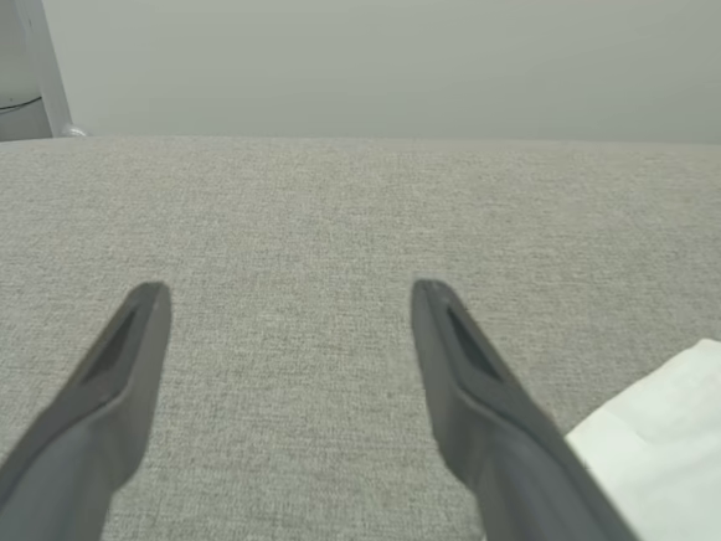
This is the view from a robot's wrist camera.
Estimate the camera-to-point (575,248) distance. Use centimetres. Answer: I'd say 28.7 centimetres.
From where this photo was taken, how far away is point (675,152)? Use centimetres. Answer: Its depth is about 39.6 centimetres.
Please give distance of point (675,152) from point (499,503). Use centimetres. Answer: Straight line: 37.7 centimetres.
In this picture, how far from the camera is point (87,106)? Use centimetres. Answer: Point (87,106) sits about 63.6 centimetres away.
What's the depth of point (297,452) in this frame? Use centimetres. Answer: Estimated at 19.6 centimetres.
